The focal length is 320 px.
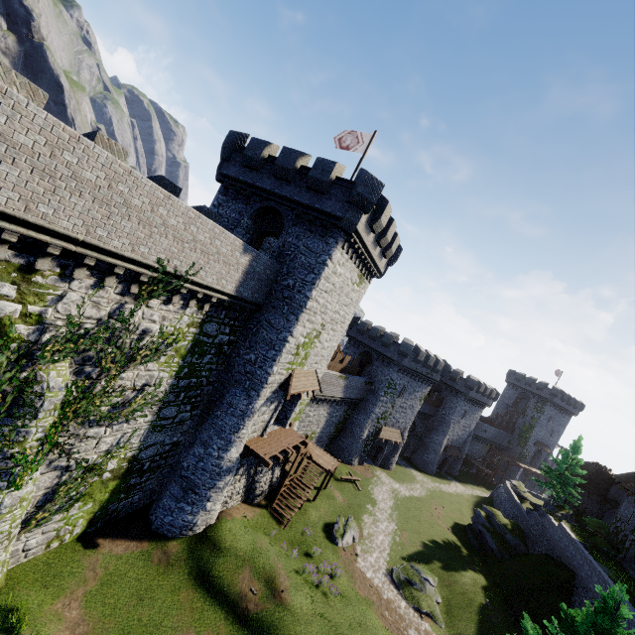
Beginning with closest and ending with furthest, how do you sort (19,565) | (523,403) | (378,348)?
(19,565) < (378,348) < (523,403)

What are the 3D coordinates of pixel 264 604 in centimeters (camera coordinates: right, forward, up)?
(-274, 1639, -1483)

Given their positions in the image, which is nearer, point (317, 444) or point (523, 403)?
point (317, 444)

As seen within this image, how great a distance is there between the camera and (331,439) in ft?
132

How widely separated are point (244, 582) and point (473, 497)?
149ft

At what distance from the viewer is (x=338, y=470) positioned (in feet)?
121

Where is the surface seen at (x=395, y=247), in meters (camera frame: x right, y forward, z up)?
(6.07, 24.75, 5.45)

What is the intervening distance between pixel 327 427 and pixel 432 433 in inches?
964

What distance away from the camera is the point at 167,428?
1741cm

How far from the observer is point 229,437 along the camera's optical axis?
18234 millimetres

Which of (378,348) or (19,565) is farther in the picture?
(378,348)

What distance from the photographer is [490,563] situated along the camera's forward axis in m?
32.5

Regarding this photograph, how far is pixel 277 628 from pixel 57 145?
2165 centimetres

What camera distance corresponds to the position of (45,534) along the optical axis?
13617mm

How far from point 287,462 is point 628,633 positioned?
23567 mm

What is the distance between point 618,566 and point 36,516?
1678 inches

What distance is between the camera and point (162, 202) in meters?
10.9

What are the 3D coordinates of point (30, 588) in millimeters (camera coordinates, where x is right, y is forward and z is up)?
(-11492, 12703, -10857)

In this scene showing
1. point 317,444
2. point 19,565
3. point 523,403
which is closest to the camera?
point 19,565

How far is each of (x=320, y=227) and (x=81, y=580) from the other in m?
20.4

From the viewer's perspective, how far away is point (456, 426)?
178ft

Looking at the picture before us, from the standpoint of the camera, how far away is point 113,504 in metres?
16.5

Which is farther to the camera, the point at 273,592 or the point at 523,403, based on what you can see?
the point at 523,403
